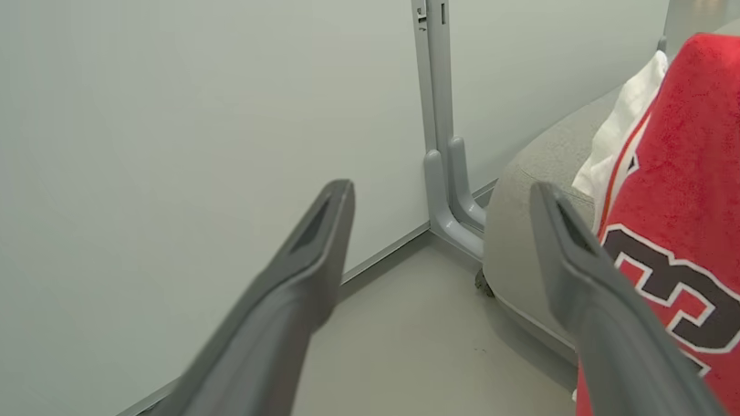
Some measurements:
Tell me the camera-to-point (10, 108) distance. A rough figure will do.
46 cm.
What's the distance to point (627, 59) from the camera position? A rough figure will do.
119 cm.
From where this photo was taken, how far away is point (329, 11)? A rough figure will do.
62 cm.
